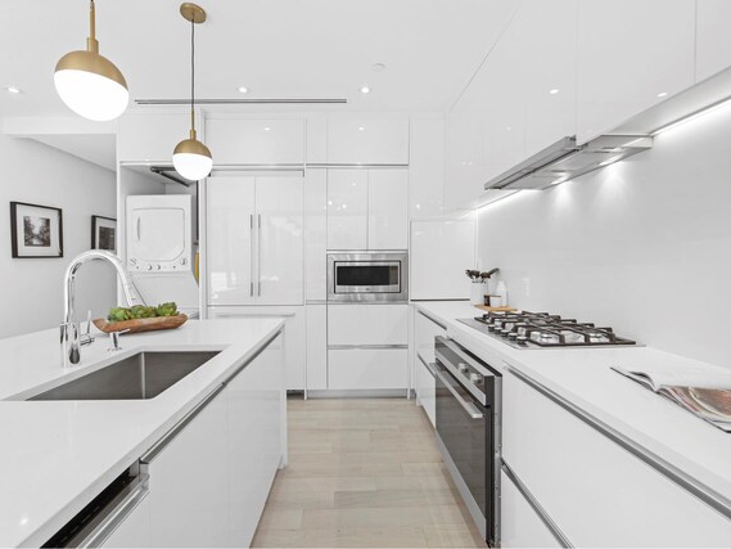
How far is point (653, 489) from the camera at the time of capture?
0.73 m

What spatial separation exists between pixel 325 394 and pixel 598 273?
257cm

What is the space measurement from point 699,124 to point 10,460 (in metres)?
1.99

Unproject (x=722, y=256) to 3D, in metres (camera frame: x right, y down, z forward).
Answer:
(1.13, -0.06, 1.15)

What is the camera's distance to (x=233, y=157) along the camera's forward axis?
342 cm

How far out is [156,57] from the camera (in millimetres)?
2553

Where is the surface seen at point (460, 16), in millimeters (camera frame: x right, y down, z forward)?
(550, -1490, 2114)

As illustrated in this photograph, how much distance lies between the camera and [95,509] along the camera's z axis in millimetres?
618

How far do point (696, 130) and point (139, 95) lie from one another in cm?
372

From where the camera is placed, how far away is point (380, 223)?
346cm

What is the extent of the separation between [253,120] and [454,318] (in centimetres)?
258

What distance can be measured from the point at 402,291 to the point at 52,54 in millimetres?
3183

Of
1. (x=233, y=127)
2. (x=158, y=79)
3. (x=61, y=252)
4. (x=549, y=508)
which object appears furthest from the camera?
(x=61, y=252)

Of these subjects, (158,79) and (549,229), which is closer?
(549,229)

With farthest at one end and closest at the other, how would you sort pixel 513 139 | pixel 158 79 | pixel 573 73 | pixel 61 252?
pixel 61 252, pixel 158 79, pixel 513 139, pixel 573 73

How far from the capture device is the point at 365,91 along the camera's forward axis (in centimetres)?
304

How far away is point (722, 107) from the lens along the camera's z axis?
1144 millimetres

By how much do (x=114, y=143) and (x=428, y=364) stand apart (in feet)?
12.7

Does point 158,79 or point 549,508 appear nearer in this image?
point 549,508

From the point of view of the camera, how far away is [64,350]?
1215mm

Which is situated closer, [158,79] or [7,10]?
[7,10]

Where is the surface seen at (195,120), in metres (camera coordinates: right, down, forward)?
(-1.51, -1.37, 3.28)

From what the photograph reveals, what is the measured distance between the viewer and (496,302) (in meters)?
2.74
